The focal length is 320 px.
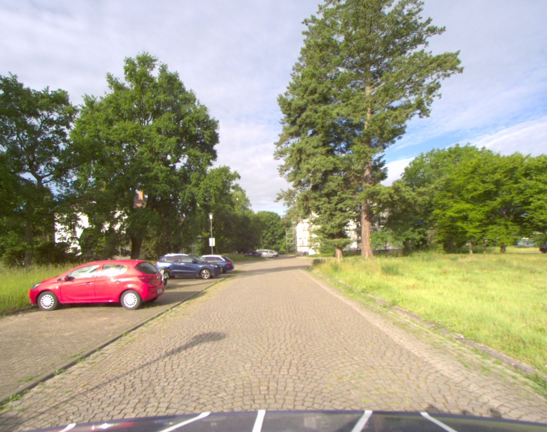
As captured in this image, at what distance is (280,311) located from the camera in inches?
333

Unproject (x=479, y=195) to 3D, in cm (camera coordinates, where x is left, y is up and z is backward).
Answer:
(-2101, 193, -3382)

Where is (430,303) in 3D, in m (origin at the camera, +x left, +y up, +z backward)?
(-4.00, -2.26, -8.06)

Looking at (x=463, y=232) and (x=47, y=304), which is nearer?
(x=47, y=304)

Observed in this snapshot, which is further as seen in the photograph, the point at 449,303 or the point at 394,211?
the point at 394,211

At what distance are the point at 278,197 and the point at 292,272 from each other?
14749mm

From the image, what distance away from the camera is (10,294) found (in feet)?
31.1

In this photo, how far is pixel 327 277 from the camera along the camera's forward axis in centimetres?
1809

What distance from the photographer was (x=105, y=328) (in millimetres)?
7325

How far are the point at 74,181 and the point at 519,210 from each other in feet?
162

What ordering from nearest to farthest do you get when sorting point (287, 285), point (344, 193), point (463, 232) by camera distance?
point (287, 285) < point (344, 193) < point (463, 232)

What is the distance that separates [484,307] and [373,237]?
23.3 meters

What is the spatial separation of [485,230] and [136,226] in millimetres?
40007

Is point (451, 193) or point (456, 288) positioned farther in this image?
point (451, 193)

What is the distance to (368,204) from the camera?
101 ft

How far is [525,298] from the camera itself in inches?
364

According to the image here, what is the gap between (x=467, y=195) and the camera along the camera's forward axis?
121ft

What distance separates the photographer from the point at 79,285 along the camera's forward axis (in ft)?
29.1

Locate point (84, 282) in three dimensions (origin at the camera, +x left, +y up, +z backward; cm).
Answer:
(567, -198, -909)

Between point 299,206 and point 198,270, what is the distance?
1741 cm

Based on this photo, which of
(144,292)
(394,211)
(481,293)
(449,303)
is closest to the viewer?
(449,303)

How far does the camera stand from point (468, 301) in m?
8.47

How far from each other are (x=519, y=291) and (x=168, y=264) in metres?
17.0
